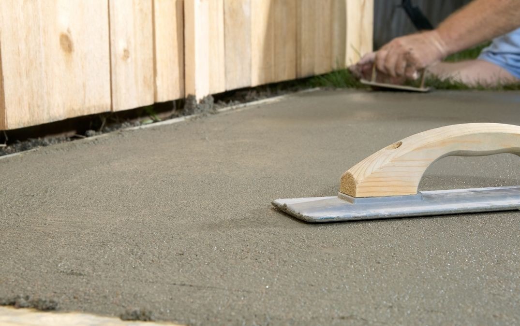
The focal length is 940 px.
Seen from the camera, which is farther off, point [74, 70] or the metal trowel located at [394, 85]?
metal trowel located at [394, 85]

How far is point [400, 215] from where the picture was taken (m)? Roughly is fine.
1.1

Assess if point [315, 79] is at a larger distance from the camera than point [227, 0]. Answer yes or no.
Yes

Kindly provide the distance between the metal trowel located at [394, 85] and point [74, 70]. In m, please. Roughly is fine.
0.7

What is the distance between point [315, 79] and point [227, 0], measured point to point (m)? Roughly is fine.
0.4

